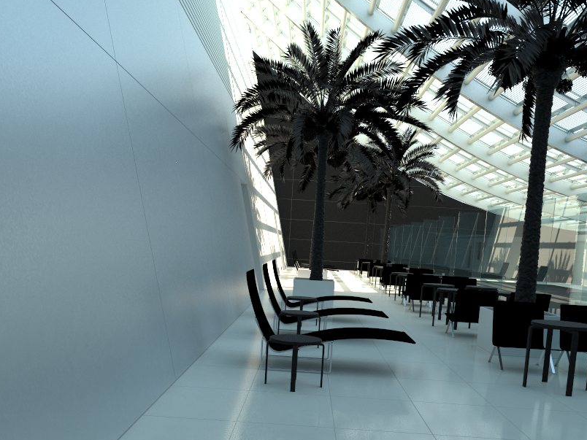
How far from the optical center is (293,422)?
5.23 meters

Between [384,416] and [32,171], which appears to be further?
[384,416]

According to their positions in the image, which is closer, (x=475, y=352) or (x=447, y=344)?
(x=475, y=352)

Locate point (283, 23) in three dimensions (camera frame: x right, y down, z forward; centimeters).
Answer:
(-47, -897, 3143)

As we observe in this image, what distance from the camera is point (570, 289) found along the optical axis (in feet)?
36.7

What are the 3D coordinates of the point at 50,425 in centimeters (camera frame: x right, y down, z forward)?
(-139, 116, 347)

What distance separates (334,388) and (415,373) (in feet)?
4.98

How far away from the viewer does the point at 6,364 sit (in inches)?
124

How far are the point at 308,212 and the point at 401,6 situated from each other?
2173 centimetres

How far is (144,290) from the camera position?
19.8 ft

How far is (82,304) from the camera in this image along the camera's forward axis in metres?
4.35

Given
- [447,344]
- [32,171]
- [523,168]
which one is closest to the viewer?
[32,171]

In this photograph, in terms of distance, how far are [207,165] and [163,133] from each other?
11.6 feet

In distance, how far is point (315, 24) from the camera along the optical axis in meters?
28.2

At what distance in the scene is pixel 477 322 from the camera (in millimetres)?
11334

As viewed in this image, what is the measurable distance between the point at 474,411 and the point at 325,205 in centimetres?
3476

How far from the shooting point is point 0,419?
9.74 ft

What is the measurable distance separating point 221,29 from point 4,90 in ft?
56.7

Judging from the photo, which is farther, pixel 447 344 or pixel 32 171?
pixel 447 344

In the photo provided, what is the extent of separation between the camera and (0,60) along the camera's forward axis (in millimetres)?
3908

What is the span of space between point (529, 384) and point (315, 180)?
110 ft

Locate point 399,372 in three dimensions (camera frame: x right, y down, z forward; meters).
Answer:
(1.32, 1.88, 7.71)

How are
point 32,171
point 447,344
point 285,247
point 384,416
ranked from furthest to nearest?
point 285,247 → point 447,344 → point 384,416 → point 32,171
